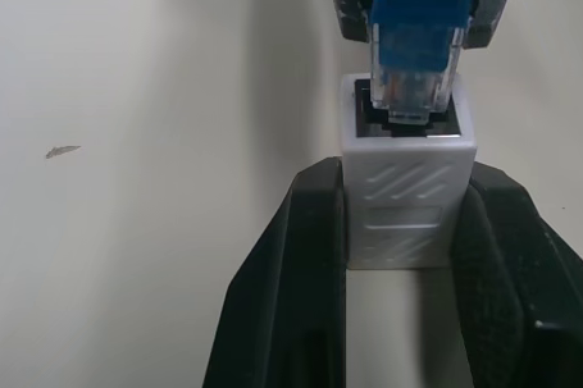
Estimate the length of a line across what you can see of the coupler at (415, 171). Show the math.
Physical span: about 2.0 cm
Edge pixels: (344, 171), (470, 171)
Span in pixels = 470 - 344 = 126 px
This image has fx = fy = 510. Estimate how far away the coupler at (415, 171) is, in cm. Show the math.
Distance from the camera = focal length * physical span / span in pixels = 510 * 2.0 / 126 = 8.1 cm
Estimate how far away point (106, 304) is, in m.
0.10
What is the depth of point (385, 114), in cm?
7.9
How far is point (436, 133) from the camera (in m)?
0.08
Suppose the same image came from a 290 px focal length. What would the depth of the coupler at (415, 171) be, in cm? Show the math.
Distance from the camera = focal length * physical span / span in pixels = 290 * 2.0 / 126 = 4.6 cm
